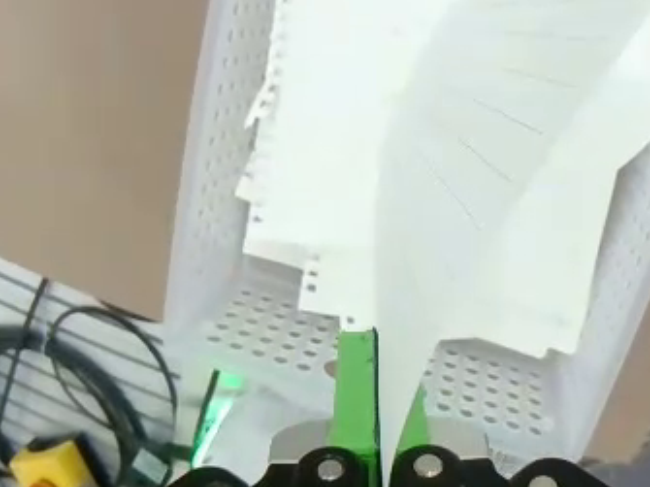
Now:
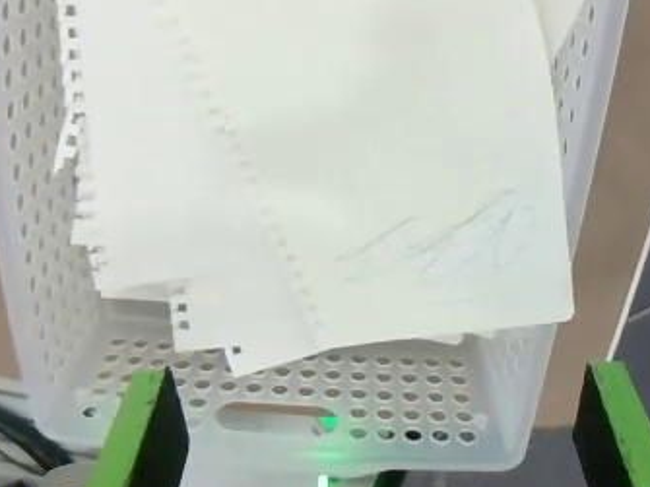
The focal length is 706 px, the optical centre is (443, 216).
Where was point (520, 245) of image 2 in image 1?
[615, 268]
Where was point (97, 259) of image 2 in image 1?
[257, 212]
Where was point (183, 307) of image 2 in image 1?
[314, 273]
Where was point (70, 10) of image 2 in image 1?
out of view
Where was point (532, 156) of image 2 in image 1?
[638, 195]
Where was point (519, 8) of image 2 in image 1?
[647, 73]
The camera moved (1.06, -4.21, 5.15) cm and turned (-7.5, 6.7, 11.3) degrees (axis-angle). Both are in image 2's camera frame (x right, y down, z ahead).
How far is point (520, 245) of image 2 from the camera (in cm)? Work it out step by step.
Same point in image 1: (615, 268)
Lens distortion: small
With the camera's turn undone = (615, 268) rotated by (7.5, -6.7, -11.3) degrees = (528, 150)
Parallax in y = 150 - 245 = -95 px
Pixels from centre = 150 - 216 = -66 px
Depth = (focal length * move down - pixels from centre * move ahead) / parallax = (706 * (-4.21) - (-66) * 5.15) / (-95) = (-2972.26 - (-339.9)) / (-95) = -2632.36 / (-95) = 27.7 cm
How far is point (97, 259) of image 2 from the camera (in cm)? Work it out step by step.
Same point in image 1: (257, 212)
Lens distortion: too large to triangulate
Depth by eye ~ 28.5 cm
